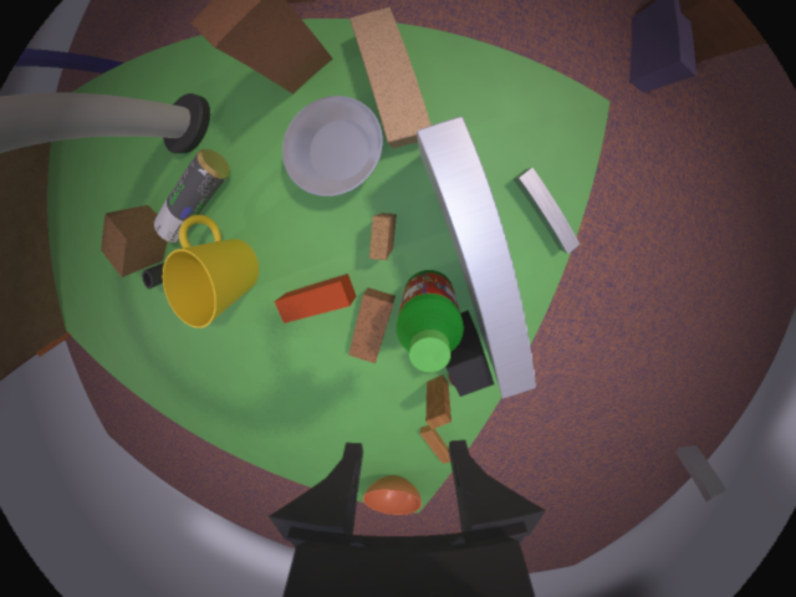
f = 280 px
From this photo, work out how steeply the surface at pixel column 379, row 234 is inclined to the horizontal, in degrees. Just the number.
0

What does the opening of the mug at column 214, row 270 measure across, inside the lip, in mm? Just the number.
87

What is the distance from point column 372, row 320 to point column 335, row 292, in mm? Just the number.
52

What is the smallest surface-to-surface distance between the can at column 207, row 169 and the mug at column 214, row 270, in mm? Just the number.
21

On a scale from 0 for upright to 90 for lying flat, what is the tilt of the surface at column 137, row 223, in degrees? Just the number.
0

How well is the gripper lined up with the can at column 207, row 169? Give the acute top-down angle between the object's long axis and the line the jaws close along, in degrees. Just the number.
33

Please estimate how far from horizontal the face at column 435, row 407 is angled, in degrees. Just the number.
90

